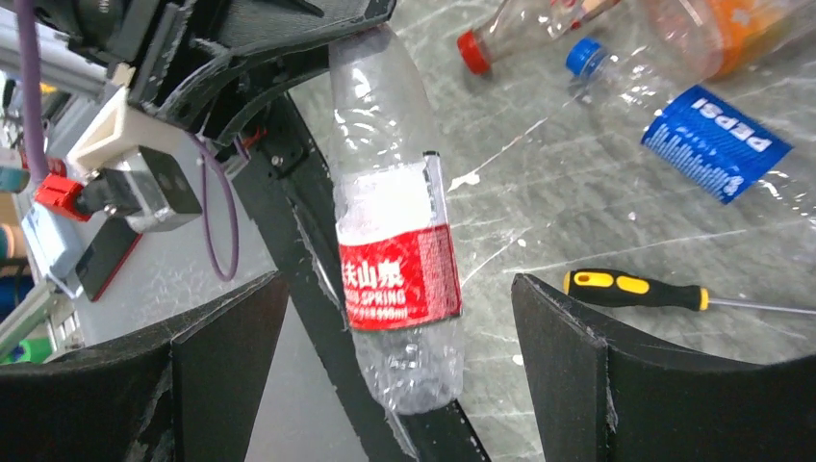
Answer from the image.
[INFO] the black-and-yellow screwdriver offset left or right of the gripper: 15.5 centimeters right
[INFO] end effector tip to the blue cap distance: 29.9 centimeters
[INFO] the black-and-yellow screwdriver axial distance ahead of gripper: 9.6 centimeters
